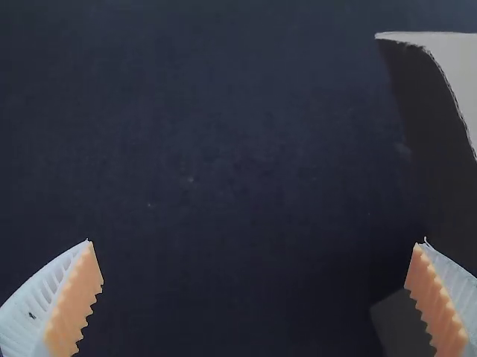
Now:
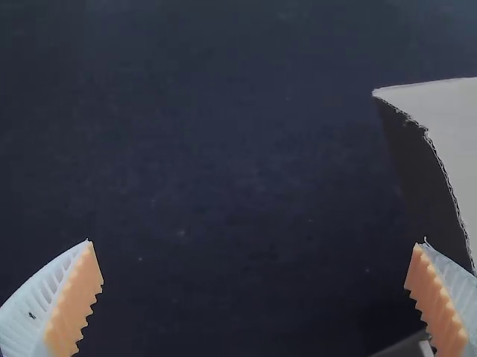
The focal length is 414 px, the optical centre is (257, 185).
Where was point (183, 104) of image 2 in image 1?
[193, 64]
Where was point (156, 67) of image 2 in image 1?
[167, 31]
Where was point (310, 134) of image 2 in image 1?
[314, 94]
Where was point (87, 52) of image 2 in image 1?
[99, 18]
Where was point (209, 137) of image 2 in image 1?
[217, 94]
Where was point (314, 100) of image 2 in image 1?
[318, 64]
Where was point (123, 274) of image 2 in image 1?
[132, 220]
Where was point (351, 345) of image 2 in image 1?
[356, 293]
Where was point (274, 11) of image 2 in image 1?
out of view
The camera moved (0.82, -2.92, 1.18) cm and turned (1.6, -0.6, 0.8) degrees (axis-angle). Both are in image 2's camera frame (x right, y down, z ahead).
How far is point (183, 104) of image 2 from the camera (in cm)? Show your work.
In image 1: (193, 64)
Lens distortion: too large to triangulate
Depth by eye ~ 35.5 cm
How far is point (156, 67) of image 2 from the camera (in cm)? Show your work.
In image 1: (167, 31)
Lens distortion: too large to triangulate
Depth by eye ~ 37.6 cm
